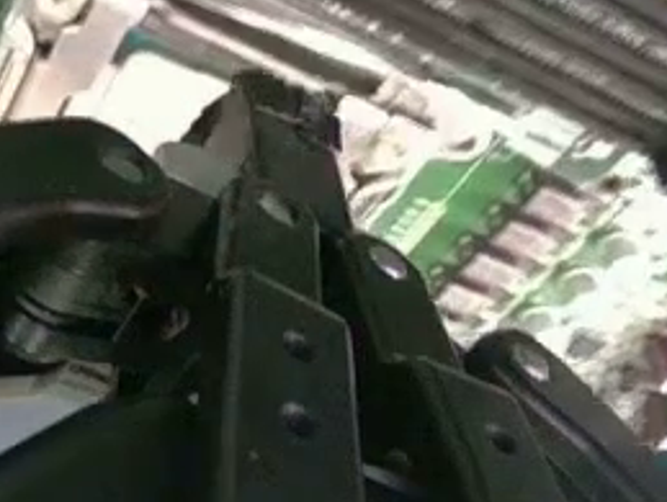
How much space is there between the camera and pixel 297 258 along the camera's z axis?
0.375 ft

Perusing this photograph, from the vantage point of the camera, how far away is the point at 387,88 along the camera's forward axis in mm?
193

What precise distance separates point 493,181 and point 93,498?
0.149m

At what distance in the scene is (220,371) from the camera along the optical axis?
8.5 centimetres

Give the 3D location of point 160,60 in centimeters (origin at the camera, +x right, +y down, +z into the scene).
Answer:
(-3.1, -3.4, 18.0)

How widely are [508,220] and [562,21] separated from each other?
0.045 m

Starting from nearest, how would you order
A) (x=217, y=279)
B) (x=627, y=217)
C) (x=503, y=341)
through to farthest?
(x=217, y=279), (x=503, y=341), (x=627, y=217)

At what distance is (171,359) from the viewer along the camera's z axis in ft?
0.332

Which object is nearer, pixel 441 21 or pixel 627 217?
pixel 441 21

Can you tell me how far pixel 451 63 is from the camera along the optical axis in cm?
18.9

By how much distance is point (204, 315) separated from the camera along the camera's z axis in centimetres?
9.9

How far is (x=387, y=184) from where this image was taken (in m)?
0.206

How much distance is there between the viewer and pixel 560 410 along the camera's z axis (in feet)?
0.380

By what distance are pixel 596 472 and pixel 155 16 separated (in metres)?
0.110

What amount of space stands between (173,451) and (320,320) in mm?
22

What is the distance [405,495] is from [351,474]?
1.5 centimetres

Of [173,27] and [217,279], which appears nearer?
[217,279]

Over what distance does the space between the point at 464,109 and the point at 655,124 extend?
3.5cm

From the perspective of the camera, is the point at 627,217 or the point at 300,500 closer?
the point at 300,500

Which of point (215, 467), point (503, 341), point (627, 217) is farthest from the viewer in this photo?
point (627, 217)

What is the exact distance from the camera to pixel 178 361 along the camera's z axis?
0.098 meters

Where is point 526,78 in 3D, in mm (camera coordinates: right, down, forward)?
(35, -31, 190)

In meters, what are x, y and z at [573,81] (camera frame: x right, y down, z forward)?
(0.043, -0.031, 0.191)
